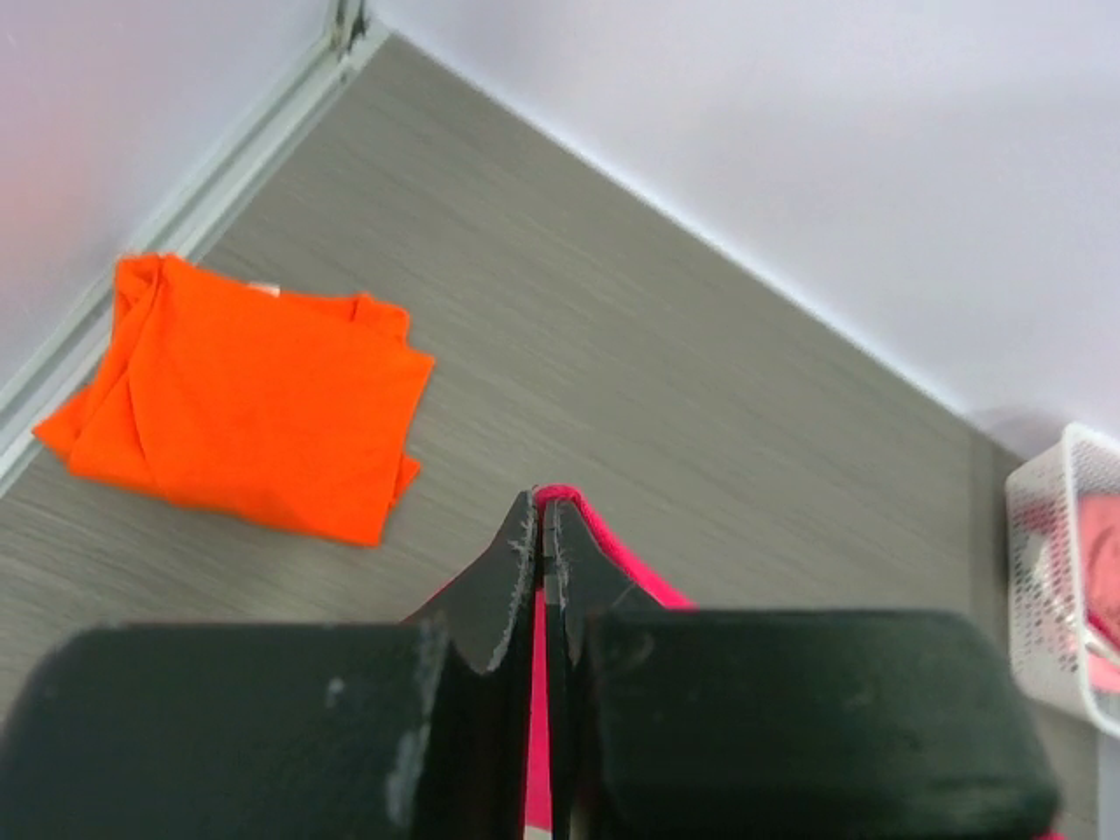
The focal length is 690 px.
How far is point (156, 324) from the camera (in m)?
0.51
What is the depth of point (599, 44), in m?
0.66
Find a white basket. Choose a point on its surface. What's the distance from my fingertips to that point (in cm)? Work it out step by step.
Where the fingertips would meet: at (546, 508), depth ≈ 14.9 cm
White basket: at (1052, 639), depth ≈ 73.8 cm
Forward = object depth − fingertip depth = 73.8 − 14.9 = 58.9 cm
Right of the fingertips ≈ 53.7 cm
Down from the fingertips ≈ 21.6 cm
Straight-line distance = √(forward² + right² + down²) = √(58.9² + 53.7² + 21.6²) = 82.6 cm
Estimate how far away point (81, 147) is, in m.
0.44
